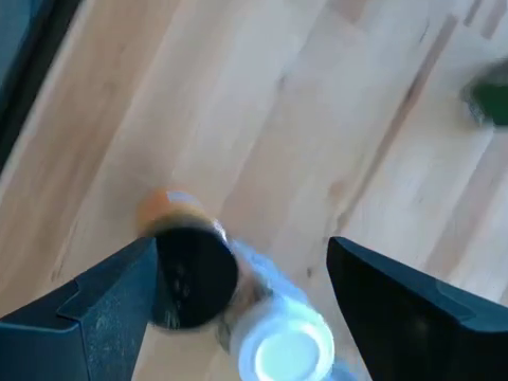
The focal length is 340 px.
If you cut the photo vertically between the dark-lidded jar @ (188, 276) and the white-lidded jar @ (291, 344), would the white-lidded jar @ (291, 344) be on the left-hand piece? no
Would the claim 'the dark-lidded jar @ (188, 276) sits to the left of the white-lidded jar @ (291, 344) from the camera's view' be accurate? yes
